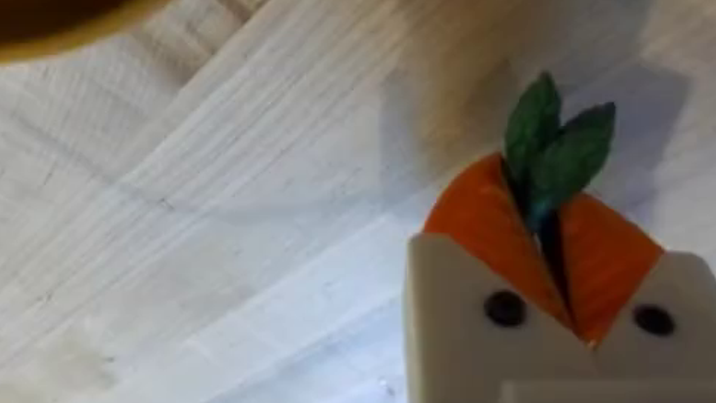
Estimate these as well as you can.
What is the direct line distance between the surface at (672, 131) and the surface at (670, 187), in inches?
Approximately 1.0 in.
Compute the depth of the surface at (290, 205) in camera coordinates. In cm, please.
Looks like 23.3 cm.
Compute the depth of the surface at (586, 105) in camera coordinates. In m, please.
I'd say 0.195 m.
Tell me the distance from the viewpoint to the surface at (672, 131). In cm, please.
Looks like 19.8 cm.
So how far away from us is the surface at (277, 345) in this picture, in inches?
About 11.3 in from the camera.
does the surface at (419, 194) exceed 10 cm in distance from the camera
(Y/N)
Y
